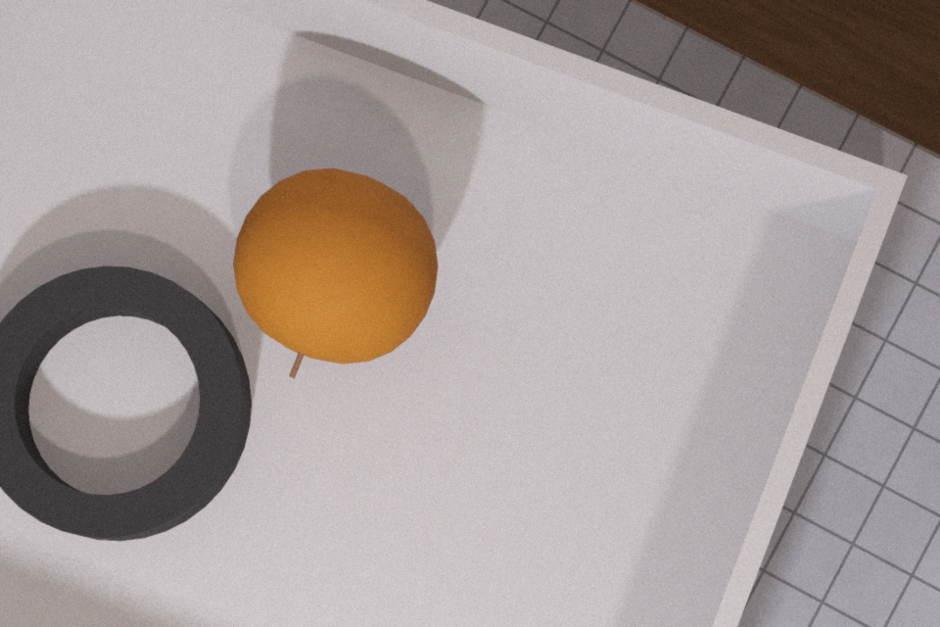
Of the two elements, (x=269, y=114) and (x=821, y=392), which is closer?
(x=821, y=392)

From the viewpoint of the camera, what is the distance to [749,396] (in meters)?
1.086

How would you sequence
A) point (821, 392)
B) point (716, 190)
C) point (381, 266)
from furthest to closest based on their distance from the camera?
point (716, 190) → point (381, 266) → point (821, 392)

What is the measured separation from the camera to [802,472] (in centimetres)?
108.3

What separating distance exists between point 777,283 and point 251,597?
0.250 m

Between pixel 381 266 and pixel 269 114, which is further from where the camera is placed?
pixel 269 114

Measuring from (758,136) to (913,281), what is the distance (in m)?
0.141

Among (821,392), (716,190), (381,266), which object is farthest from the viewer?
(716,190)

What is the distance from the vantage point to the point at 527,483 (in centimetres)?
108.9

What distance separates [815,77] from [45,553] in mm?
869

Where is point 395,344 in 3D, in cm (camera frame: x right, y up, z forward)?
(-3.0, -1.2, 105.6)

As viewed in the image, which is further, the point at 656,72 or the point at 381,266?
the point at 656,72

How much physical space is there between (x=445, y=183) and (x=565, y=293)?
0.223 feet

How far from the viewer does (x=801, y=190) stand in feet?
3.387

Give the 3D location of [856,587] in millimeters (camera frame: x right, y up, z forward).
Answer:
(155, -110, 1075)

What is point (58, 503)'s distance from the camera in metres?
1.078

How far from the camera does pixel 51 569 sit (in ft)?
3.606

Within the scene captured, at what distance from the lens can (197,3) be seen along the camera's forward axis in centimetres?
112.8

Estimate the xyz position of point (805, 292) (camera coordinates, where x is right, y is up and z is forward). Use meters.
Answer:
(0.137, 0.009, 1.090)

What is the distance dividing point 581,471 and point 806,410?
14.6 centimetres

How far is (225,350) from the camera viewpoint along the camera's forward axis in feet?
3.548

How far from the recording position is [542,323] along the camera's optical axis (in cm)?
109.7
